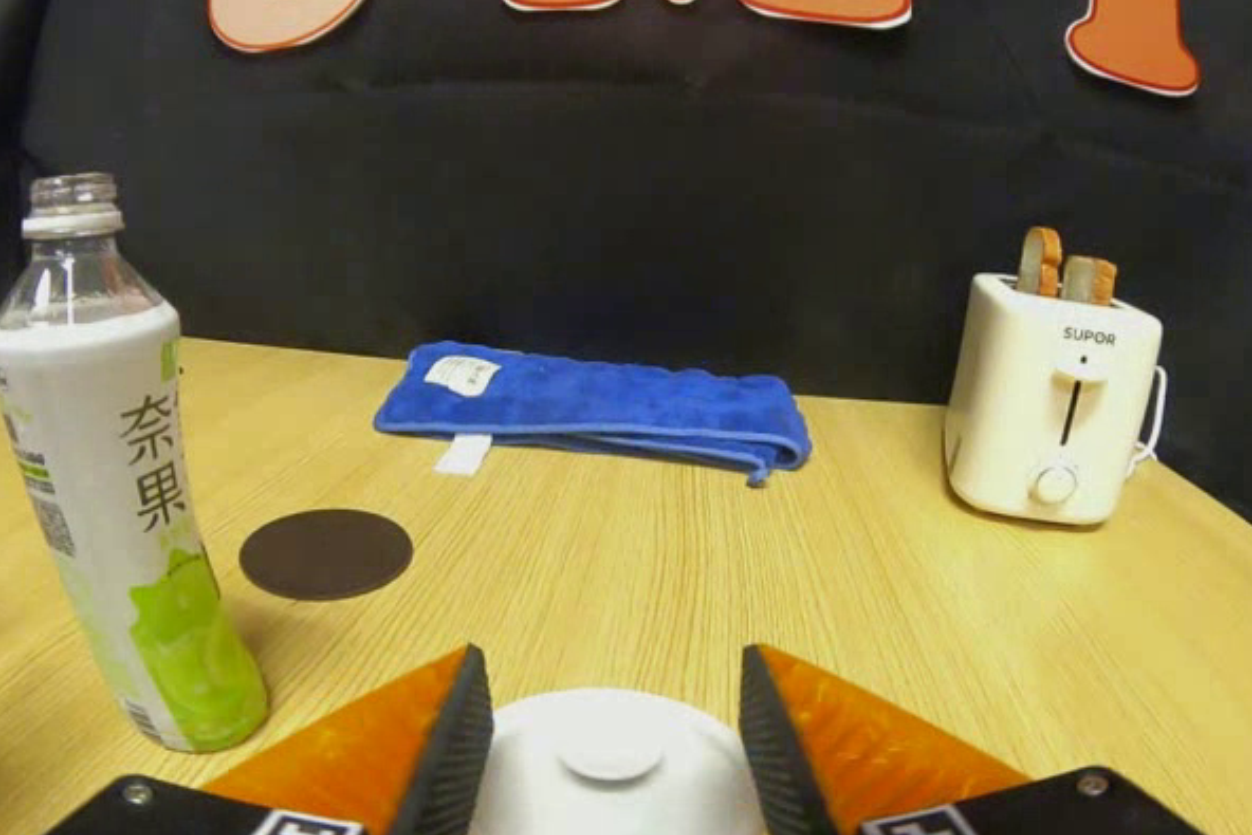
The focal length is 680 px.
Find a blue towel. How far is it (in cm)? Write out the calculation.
Pixel: (595, 406)
Edges: (404, 378), (806, 436)
Span in the image = √((806 - 404)² + (436 - 378)²) = 406 px
Real span ≈ 34.3 cm
Depth = focal length · real span / span in the image = 680 · 34.3 / 406 = 57.4 cm
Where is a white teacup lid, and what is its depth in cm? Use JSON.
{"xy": [614, 829], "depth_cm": 10.3}
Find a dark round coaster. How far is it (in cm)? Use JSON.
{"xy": [322, 554], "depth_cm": 31.8}
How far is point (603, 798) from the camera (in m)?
0.110
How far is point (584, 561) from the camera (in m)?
0.340
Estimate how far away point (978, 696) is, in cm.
22.0
